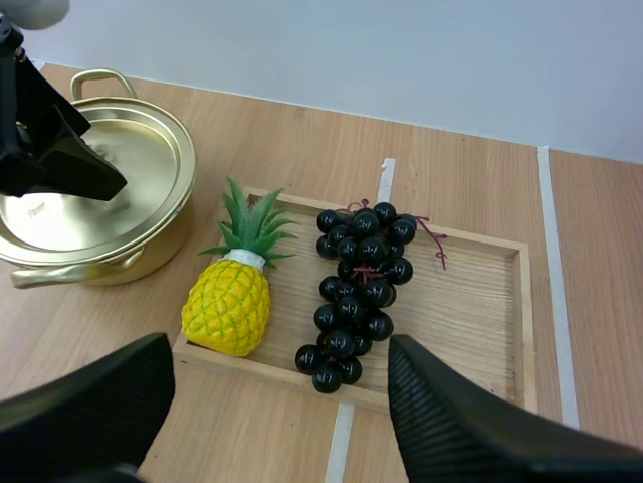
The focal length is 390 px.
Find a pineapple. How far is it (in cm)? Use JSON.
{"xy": [226, 311], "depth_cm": 25.7}
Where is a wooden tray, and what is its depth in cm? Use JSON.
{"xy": [467, 312], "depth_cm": 32.1}
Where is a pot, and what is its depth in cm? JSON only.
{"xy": [63, 238], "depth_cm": 27.5}
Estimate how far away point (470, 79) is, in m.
0.384
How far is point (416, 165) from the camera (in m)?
0.413
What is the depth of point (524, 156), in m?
0.424
